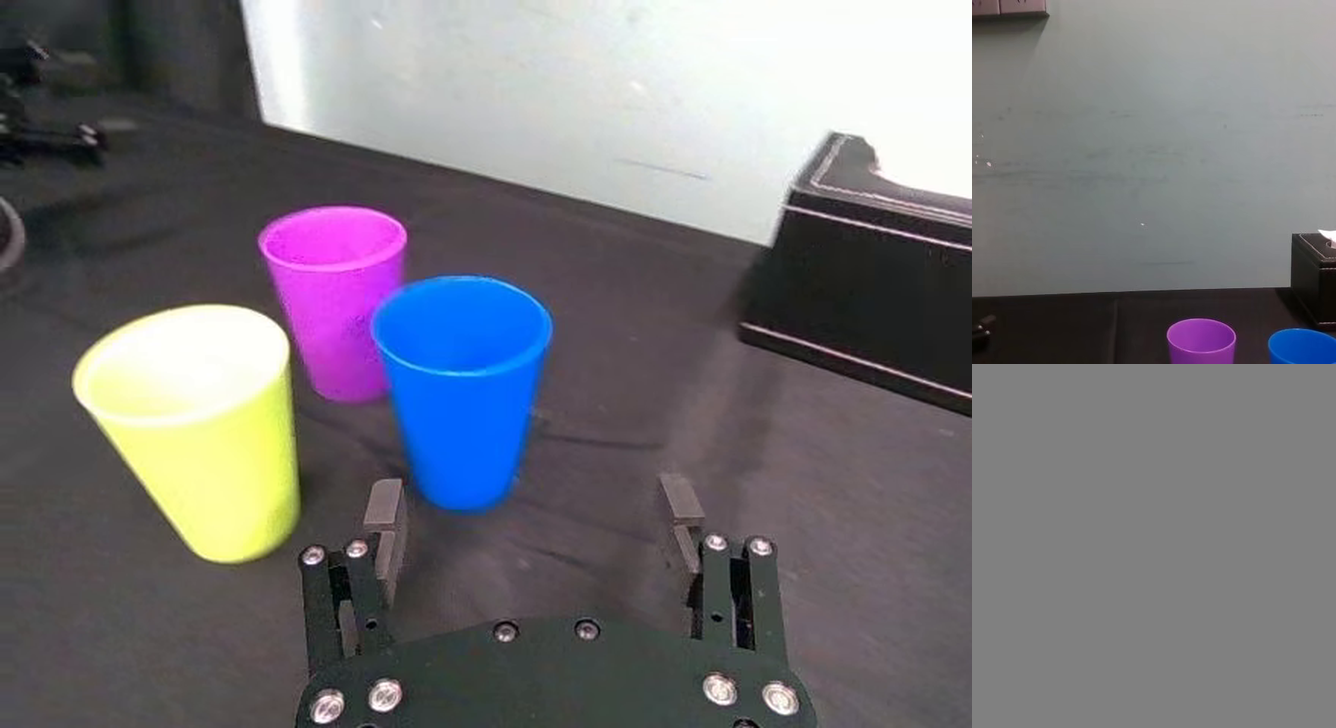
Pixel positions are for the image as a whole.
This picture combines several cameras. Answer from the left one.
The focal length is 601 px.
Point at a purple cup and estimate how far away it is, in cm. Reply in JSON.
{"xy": [337, 296], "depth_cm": 25.3}
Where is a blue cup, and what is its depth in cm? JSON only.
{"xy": [459, 381], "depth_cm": 19.3}
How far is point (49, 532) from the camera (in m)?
0.236
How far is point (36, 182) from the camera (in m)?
0.524
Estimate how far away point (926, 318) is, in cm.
29.5
